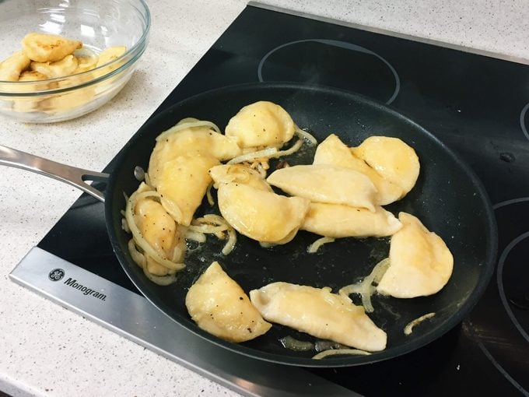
Please report how much more distance separates the camera from the burner ring at (341, 46) than from the spot at (230, 205). In millimetres, please. -> 227 millimetres
Please report how much more distance separates the camera from the spot at (266, 266) than from the pan rim at (341, 359). In millimetres, please. -> 101 millimetres
Please report how much more distance separates the camera from the spot at (496, 132) than from the spot at (318, 341). In millimetres, please. -> 188 millimetres
